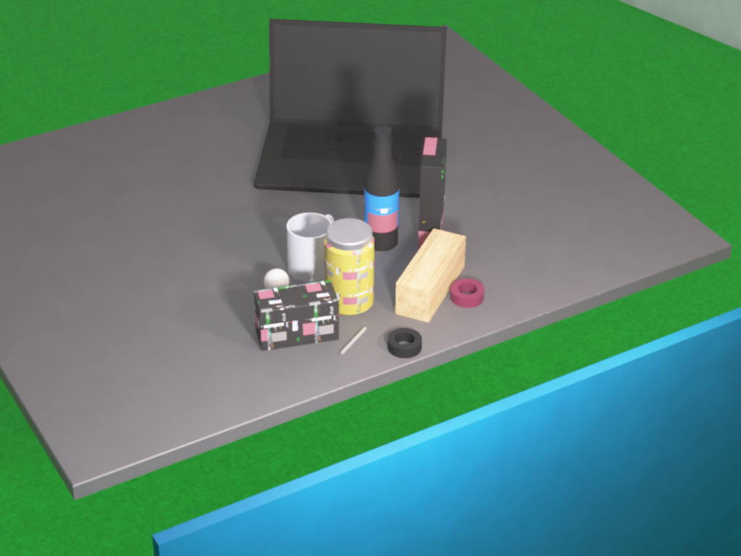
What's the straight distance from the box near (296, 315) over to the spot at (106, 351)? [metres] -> 0.31
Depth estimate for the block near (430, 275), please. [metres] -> 2.68
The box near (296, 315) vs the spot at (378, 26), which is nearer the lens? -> box near (296, 315)
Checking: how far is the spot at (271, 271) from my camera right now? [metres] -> 2.73
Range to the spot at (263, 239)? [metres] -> 2.87
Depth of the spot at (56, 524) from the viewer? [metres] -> 3.61
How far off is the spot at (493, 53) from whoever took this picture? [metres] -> 5.37
